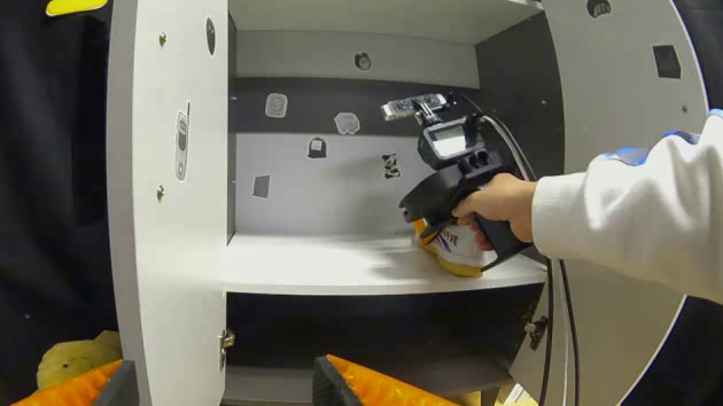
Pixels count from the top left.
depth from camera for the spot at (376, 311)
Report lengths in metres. Roughly 0.722 m.
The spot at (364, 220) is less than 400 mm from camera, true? no
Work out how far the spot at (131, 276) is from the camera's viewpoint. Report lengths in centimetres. Estimated at 14.7 cm.
